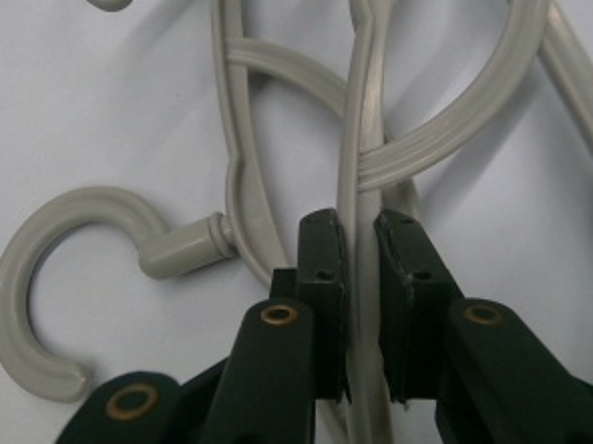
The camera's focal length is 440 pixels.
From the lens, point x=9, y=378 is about 13.7 cm away.
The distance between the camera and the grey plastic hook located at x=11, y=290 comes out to 14.1 cm.
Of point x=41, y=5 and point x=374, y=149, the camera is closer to point x=374, y=149.
